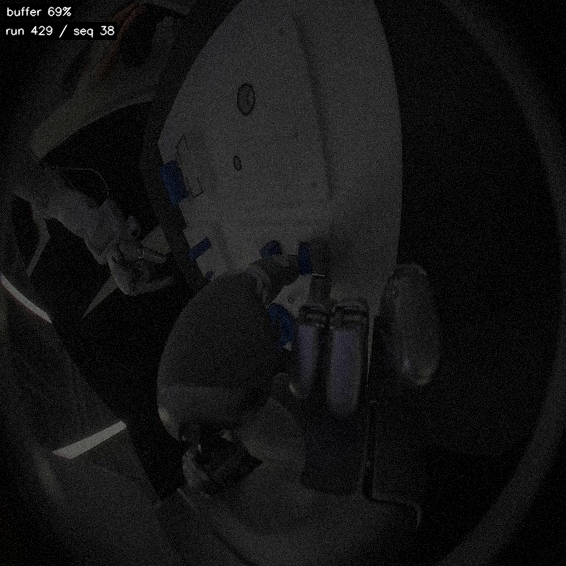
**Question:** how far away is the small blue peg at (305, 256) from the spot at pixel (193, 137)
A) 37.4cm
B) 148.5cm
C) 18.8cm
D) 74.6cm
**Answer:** C)

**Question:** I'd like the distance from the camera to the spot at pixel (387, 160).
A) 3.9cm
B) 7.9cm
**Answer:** B)

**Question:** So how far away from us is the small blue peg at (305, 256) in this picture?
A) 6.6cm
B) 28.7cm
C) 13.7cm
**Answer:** C)

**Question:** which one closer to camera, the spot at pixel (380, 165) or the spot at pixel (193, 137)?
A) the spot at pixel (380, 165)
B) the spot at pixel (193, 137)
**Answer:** A)

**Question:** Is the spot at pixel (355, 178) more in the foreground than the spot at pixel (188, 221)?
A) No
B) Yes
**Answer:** B)

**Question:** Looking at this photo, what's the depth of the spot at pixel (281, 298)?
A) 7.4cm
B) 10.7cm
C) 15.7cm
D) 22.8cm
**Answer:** D)

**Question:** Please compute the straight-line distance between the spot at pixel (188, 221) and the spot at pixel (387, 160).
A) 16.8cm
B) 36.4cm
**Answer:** B)

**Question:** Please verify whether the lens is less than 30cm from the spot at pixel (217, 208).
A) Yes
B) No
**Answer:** A)

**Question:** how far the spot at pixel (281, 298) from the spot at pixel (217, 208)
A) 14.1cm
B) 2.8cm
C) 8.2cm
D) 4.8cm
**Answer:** A)

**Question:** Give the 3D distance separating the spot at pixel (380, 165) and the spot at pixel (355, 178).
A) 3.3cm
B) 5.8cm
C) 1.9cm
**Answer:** C)

